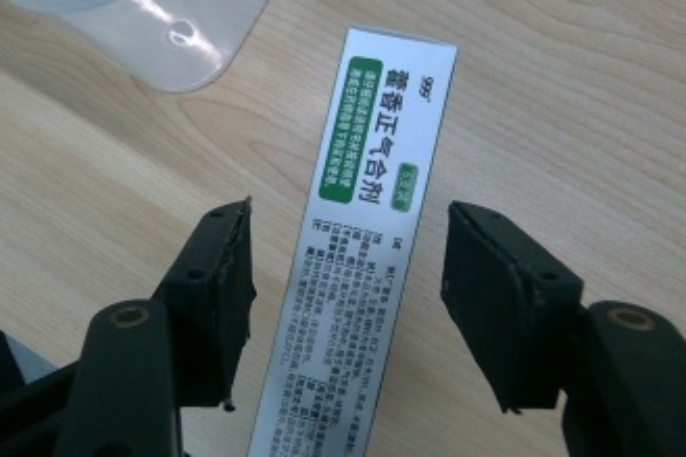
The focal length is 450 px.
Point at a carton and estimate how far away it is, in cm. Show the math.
Location: (359, 238)
Endpoints: (299, 238), (408, 264)
Apparent size = √((408 - 299)² + (264 - 238)²) = 112 px
True size ≈ 2.6 cm
Distance from the camera = focal length × true size / apparent size = 450 × 2.6 / 112 = 10.4 cm
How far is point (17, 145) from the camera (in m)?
0.214
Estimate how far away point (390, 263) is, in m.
0.106
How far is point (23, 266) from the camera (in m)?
0.211
